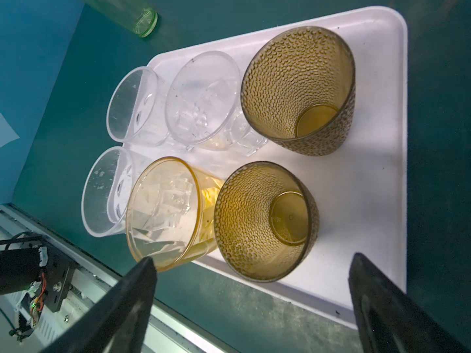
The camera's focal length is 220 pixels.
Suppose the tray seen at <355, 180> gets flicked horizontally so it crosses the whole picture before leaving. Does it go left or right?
left

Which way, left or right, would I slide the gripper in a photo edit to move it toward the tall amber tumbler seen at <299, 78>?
right

